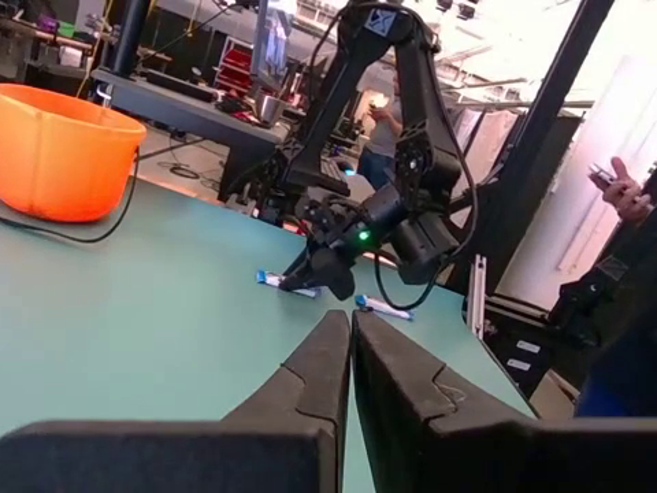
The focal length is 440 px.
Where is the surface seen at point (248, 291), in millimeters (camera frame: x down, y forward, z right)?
(58, 577, -105)

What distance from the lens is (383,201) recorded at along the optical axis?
1.813 feet

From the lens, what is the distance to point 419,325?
2.291 ft

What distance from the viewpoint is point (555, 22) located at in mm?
4548

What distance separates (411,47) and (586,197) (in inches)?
141.94

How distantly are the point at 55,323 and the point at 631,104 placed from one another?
400.1 centimetres

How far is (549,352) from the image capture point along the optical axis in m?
0.836

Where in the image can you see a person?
[386, 117]

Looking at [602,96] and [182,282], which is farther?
[602,96]

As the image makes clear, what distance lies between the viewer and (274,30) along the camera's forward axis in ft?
4.621

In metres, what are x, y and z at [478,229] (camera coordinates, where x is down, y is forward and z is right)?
(-0.032, 0.853, 0.283)

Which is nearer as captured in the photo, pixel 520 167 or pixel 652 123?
pixel 520 167

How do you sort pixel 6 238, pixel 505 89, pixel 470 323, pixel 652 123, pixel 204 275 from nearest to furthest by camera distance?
pixel 6 238 < pixel 204 275 < pixel 470 323 < pixel 652 123 < pixel 505 89

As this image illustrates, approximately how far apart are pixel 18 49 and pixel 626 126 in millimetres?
5705

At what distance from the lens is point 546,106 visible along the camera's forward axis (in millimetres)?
763

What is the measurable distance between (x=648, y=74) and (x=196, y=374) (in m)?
4.009

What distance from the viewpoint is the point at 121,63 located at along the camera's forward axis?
41.86 inches

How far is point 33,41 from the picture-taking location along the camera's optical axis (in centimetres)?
439.8
